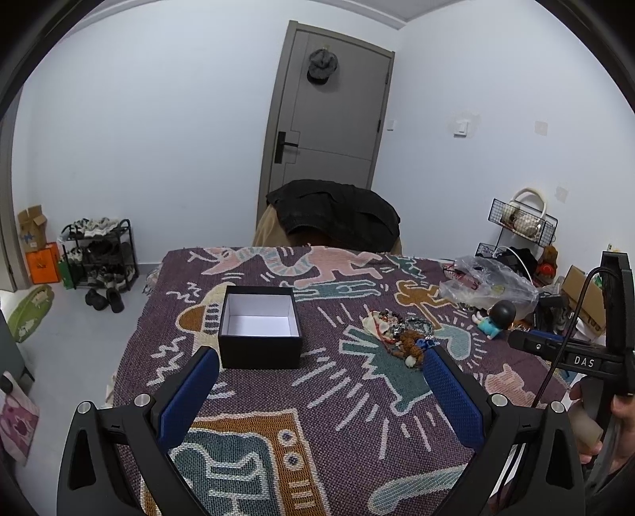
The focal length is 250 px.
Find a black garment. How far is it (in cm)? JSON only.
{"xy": [356, 217], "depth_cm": 82.5}
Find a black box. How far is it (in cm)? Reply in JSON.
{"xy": [252, 312], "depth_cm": 38.5}
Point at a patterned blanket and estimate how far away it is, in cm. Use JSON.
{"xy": [349, 432], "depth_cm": 23.5}
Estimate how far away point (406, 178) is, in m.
1.462
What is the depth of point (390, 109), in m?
1.521
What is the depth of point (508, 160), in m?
0.744
